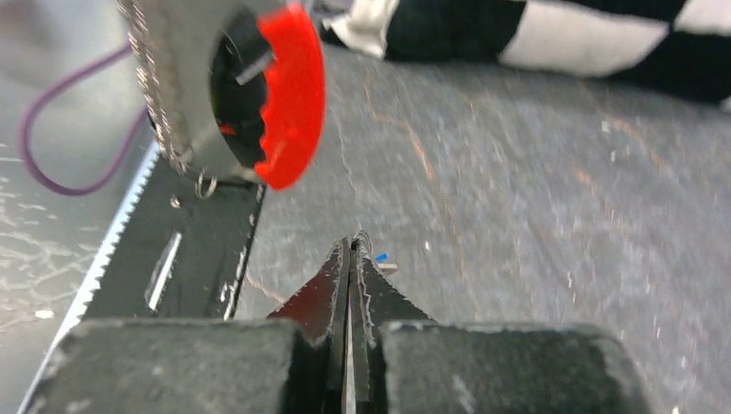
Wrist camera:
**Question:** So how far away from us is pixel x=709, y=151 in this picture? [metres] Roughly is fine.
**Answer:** 0.48 metres.

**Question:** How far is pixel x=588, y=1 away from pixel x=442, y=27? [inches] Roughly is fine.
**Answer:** 6 inches.

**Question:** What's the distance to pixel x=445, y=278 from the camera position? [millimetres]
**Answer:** 362 millimetres.

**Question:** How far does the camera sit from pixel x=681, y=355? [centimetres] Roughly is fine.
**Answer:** 34 centimetres.

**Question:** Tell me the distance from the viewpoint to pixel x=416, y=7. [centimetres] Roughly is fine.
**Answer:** 46 centimetres.

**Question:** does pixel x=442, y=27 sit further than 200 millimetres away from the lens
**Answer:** Yes.

